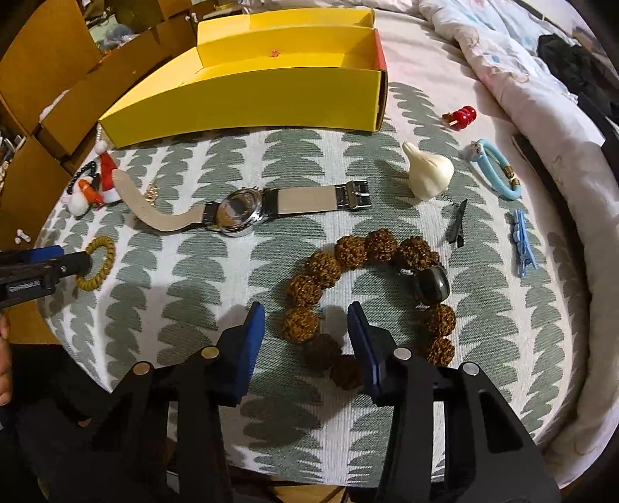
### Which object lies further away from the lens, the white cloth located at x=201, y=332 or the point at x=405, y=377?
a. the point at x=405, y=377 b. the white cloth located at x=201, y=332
b.

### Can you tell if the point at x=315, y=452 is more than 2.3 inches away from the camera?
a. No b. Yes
b.

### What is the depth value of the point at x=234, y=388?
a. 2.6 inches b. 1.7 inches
a.

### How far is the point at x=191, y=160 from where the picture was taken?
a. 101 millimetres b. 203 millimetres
b.

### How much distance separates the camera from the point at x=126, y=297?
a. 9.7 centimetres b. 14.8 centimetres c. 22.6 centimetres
b.

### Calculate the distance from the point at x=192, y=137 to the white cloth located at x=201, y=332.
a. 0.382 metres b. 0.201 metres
b.

